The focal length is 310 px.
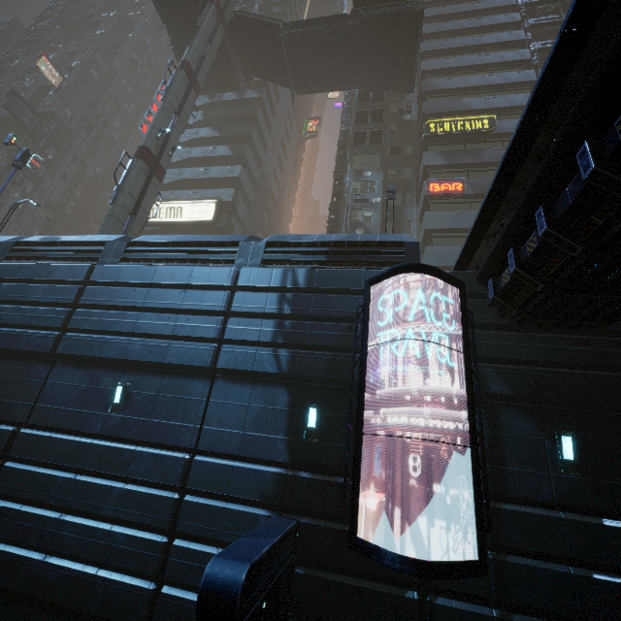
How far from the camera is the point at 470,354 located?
7.89 m

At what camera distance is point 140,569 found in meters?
7.52

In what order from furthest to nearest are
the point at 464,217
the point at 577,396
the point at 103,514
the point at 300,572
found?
the point at 464,217
the point at 103,514
the point at 577,396
the point at 300,572

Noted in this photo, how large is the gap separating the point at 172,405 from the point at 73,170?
48167 millimetres

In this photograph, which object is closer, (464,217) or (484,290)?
(484,290)

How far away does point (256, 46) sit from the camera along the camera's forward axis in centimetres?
2938

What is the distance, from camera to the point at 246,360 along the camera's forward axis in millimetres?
9273

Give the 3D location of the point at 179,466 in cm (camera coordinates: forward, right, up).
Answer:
(834, -351, -418)

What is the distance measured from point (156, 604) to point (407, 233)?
82.2ft

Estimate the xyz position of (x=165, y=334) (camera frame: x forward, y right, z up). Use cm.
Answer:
(1014, -474, -78)

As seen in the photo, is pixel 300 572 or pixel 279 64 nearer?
pixel 300 572

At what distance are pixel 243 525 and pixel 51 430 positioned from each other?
714 cm

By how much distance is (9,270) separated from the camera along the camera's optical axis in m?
12.7

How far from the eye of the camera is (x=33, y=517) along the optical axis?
8.45 m

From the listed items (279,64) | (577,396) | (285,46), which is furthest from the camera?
(279,64)

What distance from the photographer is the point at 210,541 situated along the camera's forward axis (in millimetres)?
7688

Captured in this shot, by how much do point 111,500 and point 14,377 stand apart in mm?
6107

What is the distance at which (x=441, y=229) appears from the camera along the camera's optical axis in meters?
21.3

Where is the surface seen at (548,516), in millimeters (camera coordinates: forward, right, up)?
(6625, 5083, -4399)

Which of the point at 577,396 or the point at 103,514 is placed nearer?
the point at 577,396

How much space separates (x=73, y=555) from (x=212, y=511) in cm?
376

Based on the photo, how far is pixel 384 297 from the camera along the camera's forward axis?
937 centimetres

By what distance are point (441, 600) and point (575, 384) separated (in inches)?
225
